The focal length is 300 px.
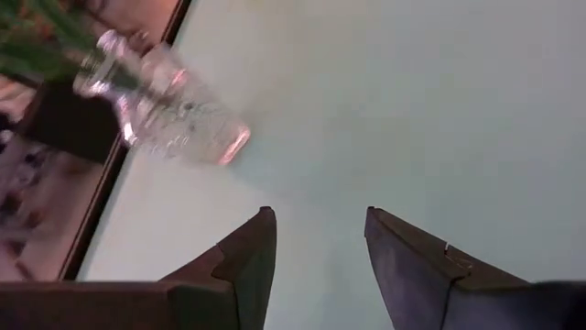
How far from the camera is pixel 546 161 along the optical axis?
14.5cm

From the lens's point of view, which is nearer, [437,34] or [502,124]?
[502,124]

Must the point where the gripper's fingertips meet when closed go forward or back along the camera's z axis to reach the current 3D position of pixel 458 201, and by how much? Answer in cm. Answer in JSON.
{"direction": "forward", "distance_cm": 5.2}

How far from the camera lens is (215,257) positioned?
0.222 ft

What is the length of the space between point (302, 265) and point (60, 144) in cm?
257.3

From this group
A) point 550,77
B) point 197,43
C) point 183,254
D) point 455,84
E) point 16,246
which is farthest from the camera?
point 16,246

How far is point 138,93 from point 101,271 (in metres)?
0.246

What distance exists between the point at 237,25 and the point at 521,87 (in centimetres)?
30.2

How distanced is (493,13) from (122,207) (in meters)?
0.407

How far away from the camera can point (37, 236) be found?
7.798 ft

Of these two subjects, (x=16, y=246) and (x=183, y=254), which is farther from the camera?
(x=16, y=246)

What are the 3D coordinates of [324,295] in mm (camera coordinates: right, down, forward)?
(18, 80, 185)

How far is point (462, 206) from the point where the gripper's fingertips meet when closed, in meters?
0.094

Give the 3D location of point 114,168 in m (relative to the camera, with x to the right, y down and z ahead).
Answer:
(-0.238, 0.001, 0.387)

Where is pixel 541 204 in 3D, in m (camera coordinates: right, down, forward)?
(0.118, 0.018, 0.141)

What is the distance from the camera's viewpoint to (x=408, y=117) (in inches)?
7.67

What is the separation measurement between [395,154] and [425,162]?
0.78 inches

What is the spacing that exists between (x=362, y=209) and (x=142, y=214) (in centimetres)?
25.7

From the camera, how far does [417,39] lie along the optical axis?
0.211 metres

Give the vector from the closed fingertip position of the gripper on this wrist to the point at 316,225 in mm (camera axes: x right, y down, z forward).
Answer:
(4, 21, 96)

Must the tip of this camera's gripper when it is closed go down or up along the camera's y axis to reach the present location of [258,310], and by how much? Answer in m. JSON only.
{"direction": "down", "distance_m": 0.019}

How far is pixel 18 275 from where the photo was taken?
8.391ft

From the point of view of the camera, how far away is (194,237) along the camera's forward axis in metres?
0.271

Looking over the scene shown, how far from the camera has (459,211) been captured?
0.159m

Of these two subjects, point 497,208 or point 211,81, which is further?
point 211,81

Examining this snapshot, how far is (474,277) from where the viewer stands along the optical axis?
0.193ft

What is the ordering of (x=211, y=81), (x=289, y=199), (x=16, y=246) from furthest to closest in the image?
(x=16, y=246) → (x=211, y=81) → (x=289, y=199)
